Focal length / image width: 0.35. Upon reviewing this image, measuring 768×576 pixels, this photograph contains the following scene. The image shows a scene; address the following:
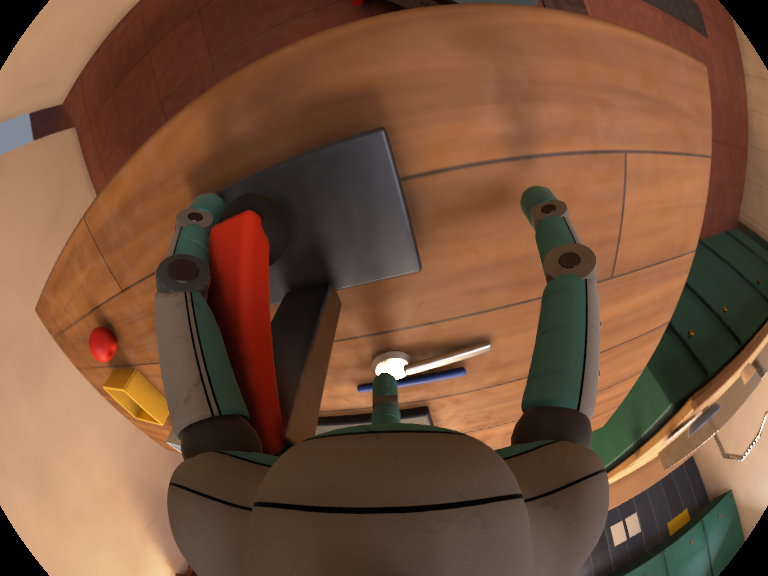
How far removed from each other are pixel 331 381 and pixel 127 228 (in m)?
0.27

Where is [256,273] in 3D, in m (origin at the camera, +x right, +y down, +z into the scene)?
(-0.050, -0.006, 0.095)

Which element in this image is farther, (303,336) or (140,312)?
(140,312)

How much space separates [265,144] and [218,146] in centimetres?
3.7

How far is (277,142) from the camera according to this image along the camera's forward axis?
0.14m

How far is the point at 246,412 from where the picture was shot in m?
0.06

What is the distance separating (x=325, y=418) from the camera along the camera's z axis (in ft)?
1.02

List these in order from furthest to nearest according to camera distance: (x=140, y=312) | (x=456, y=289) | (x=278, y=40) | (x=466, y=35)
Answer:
1. (x=278, y=40)
2. (x=140, y=312)
3. (x=456, y=289)
4. (x=466, y=35)

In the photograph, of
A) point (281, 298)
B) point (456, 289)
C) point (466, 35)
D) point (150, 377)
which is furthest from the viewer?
point (150, 377)

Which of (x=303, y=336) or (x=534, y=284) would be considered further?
(x=534, y=284)

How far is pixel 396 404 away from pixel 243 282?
0.15 meters

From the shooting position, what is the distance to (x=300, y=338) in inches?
5.01

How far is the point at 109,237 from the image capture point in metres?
0.17

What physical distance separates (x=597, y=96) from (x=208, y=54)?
1186 millimetres

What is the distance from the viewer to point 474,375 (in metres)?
0.26

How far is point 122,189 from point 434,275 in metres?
0.29

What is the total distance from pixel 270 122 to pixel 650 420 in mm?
1202

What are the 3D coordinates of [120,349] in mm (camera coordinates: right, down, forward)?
(-438, 102, 278)

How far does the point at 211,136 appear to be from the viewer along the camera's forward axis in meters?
0.13

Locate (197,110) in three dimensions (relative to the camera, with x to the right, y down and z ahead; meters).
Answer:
(-0.127, -0.121, 0.120)

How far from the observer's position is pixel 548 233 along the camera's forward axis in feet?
0.32

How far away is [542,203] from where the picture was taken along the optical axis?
0.11 m

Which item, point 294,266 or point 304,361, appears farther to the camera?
point 294,266
